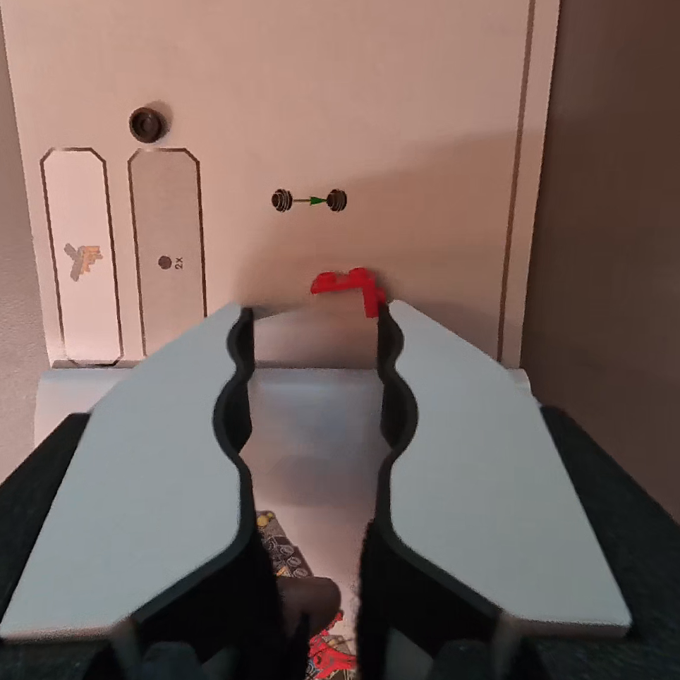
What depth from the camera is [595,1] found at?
0.138 m

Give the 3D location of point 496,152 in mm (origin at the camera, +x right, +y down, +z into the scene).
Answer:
(38, -47, 144)

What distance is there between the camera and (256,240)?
0.476 ft

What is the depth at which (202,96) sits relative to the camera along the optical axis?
0.135 metres

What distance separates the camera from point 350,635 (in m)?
0.176

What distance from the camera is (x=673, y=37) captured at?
0.465 ft

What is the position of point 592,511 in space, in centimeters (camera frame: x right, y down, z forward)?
(3.3, 2.3, 7.7)

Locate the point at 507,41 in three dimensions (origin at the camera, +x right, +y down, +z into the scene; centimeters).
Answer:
(3.9, -7.1, 13.8)

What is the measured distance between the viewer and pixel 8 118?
13.4 centimetres

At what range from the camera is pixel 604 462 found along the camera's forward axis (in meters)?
0.085

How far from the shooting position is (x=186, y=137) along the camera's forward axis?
0.450 feet

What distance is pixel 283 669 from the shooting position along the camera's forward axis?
16.6cm
